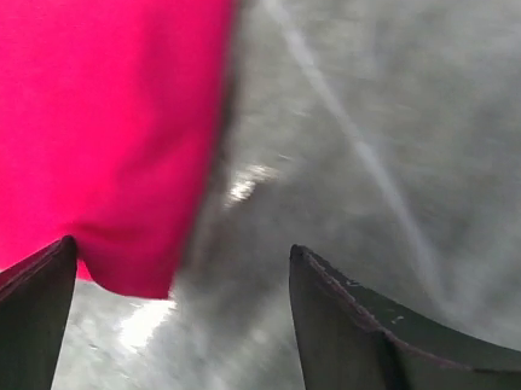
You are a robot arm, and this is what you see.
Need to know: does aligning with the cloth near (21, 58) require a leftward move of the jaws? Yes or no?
yes
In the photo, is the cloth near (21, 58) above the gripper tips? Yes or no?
yes
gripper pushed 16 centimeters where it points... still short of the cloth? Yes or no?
no
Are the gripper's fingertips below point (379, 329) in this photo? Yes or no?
no
